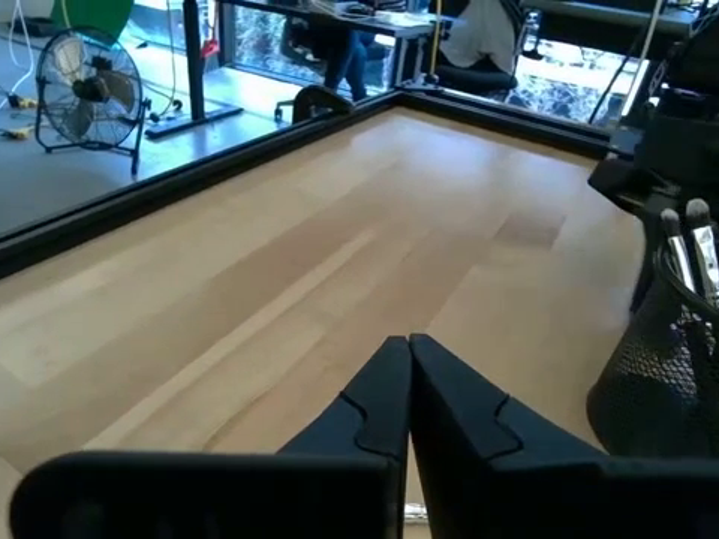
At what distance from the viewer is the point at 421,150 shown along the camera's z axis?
1.992 feet

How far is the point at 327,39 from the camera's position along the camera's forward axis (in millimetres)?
2582

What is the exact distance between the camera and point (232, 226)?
1.308 ft

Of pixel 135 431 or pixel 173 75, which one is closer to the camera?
pixel 135 431

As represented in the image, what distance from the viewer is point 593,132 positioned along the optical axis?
67.8 centimetres

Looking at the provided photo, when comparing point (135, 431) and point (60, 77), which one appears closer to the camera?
point (135, 431)

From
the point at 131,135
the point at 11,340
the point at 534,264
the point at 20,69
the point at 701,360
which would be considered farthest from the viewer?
the point at 20,69

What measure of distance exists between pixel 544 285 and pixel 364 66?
254.4 cm

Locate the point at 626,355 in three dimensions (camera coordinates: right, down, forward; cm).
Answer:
(13.5, 4.4, 24.6)

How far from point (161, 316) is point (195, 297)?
0.03 meters

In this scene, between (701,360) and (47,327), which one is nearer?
(701,360)

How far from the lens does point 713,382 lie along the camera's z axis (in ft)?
0.69

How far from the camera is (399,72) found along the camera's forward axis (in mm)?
2307

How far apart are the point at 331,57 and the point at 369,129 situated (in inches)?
85.95

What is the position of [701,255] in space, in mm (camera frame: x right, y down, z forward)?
(156, -6, 222)

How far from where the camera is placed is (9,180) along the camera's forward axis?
2155 mm

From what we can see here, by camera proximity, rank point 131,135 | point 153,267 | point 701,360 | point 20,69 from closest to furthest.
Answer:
point 701,360, point 153,267, point 131,135, point 20,69

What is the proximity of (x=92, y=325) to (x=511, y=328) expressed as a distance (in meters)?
0.27

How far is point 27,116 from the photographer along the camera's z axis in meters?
2.80

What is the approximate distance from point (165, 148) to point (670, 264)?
2.81m

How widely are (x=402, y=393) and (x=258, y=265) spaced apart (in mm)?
292

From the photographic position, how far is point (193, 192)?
0.44 m

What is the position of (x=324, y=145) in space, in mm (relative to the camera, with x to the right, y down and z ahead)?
(-43, -148, 584)
